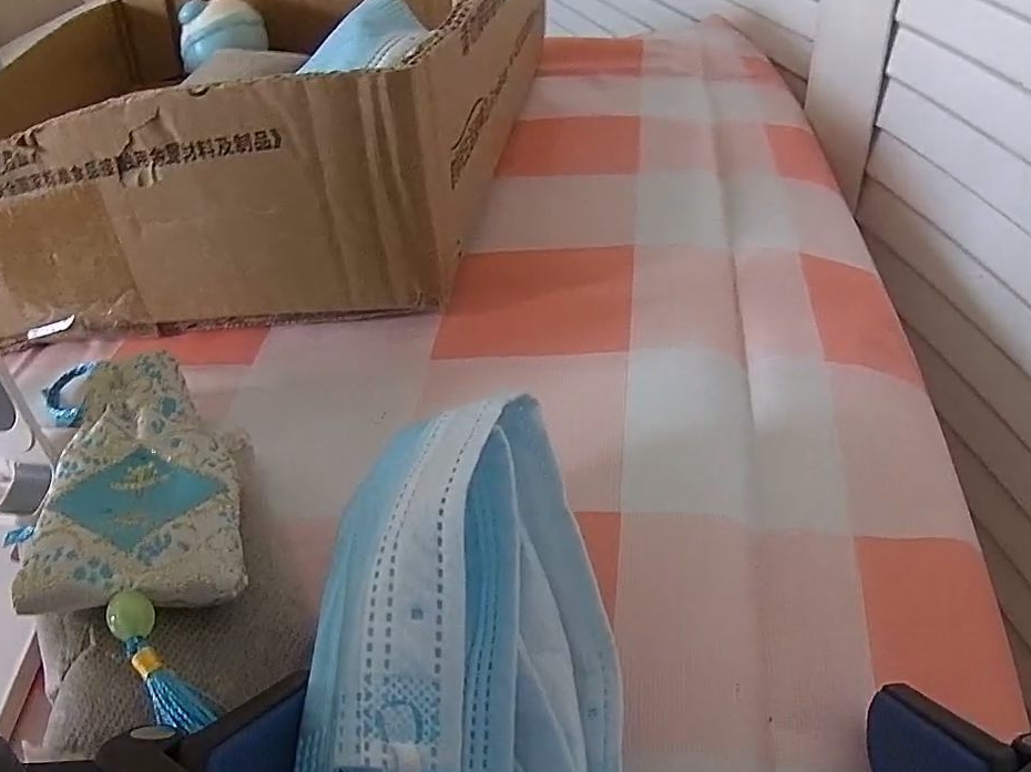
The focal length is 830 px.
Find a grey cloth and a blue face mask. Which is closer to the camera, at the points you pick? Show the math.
Grey cloth: at (235, 649), depth ~ 14.5 cm
Blue face mask: at (463, 689), depth ~ 11.4 cm
Compare the depths: 11.4 < 14.5
Closer: blue face mask
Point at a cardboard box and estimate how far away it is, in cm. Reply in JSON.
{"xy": [106, 195], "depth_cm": 19.4}
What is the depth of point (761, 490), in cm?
18.8
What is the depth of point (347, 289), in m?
0.22
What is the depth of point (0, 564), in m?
0.17
